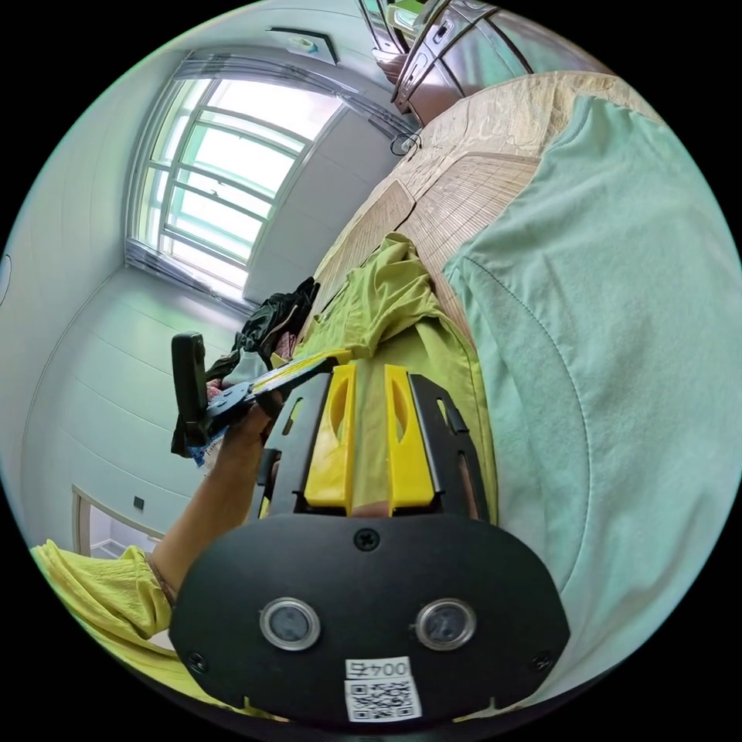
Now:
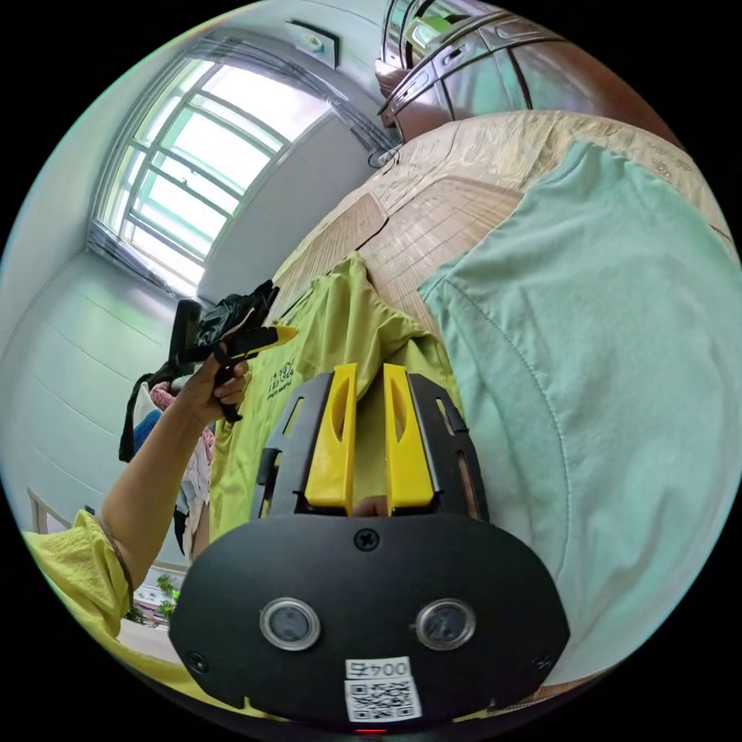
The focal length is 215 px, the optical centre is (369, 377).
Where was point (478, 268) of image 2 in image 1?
[497, 240]
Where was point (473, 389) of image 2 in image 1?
[494, 369]
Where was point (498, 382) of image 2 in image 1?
[517, 359]
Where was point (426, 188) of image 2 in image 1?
[449, 168]
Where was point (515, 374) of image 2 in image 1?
[536, 349]
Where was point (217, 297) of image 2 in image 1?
[261, 298]
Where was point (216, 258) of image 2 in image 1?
[258, 261]
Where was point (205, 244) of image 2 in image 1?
[246, 249]
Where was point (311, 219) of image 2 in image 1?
[345, 213]
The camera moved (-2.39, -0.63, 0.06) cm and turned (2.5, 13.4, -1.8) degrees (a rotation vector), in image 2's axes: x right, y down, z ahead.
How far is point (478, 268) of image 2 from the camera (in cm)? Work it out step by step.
Same point in image 1: (497, 240)
Lens distortion: too large to triangulate
Depth ≈ 16.9 cm
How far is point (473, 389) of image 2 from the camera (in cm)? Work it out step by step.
Same point in image 1: (494, 369)
Lens distortion: too large to triangulate
Depth ≈ 14.9 cm
